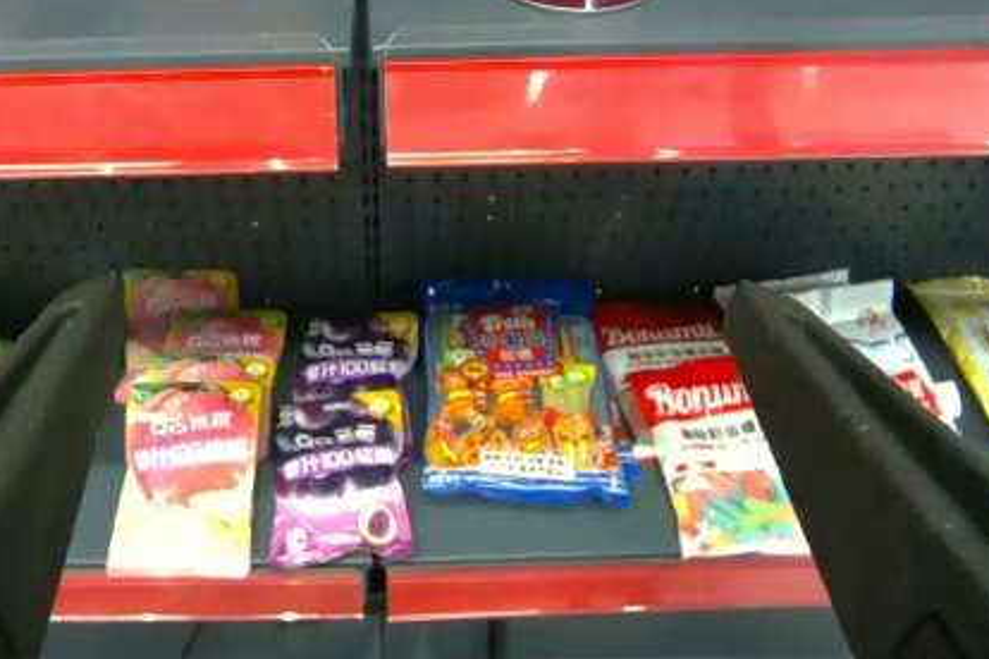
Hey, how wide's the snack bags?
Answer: Probably around 15.6 centimeters.
